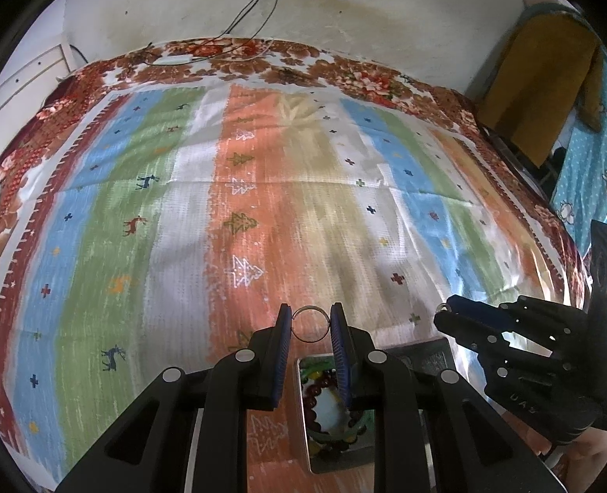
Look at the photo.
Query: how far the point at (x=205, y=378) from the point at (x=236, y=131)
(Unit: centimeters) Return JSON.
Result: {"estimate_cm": 43.0}
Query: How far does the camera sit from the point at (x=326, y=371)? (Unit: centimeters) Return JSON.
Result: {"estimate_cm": 20.4}
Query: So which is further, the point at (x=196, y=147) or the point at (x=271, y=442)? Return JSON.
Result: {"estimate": "point at (x=196, y=147)"}
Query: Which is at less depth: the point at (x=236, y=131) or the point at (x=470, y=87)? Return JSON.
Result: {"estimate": "point at (x=236, y=131)"}
